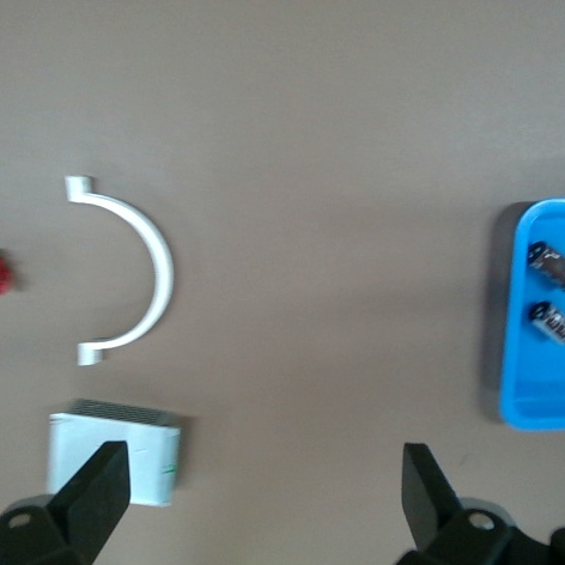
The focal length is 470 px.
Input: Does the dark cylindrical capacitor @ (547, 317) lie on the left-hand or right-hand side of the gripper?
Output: Right
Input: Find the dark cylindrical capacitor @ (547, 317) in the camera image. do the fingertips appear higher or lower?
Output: Lower
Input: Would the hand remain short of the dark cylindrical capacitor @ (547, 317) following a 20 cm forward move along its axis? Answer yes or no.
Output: Yes
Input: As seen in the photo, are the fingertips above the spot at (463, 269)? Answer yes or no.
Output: No
